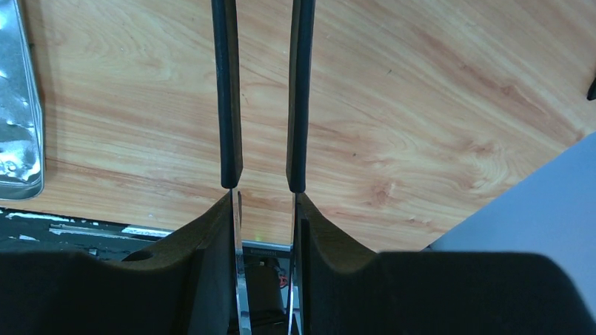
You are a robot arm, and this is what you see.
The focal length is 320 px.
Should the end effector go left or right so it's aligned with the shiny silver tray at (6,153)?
Left.
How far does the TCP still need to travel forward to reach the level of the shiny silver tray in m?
0.057 m.
